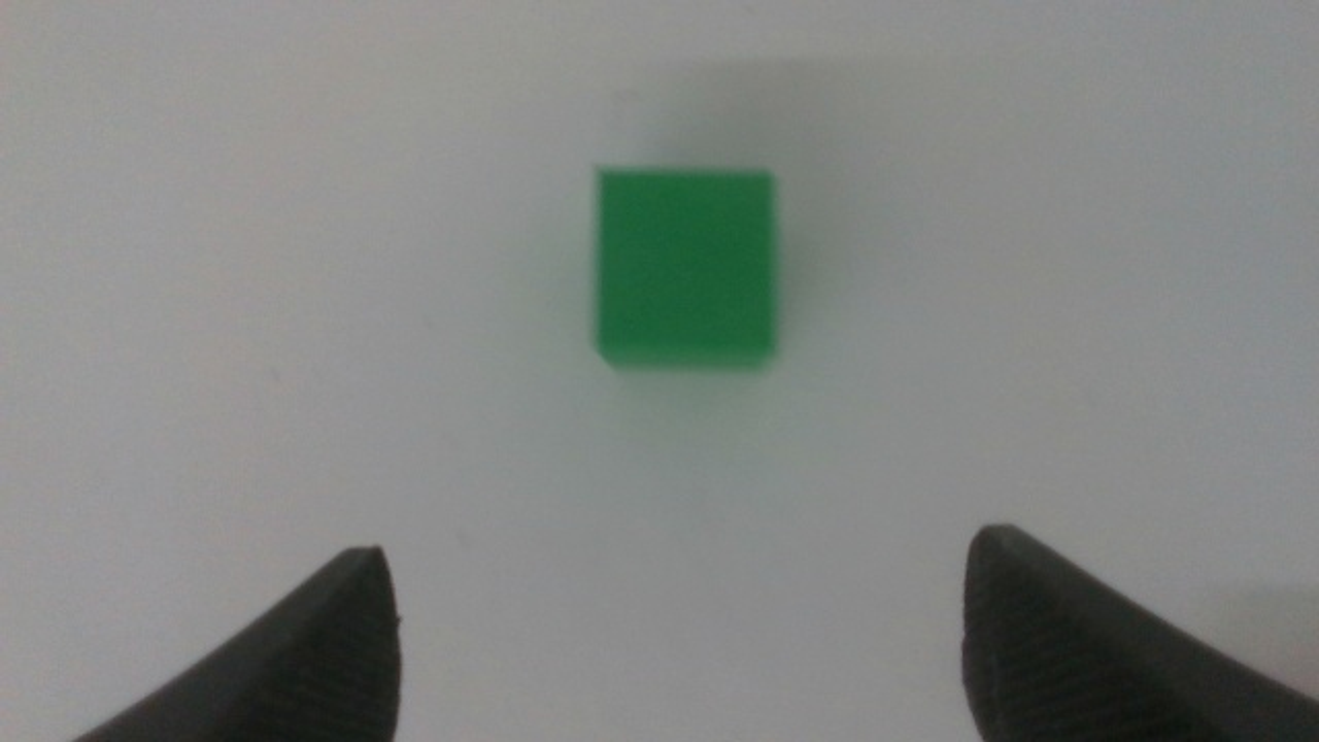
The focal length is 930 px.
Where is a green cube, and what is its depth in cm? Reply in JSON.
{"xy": [687, 268], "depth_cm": 25.4}
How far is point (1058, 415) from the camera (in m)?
0.295
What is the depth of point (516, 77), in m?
0.317
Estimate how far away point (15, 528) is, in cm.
30.8
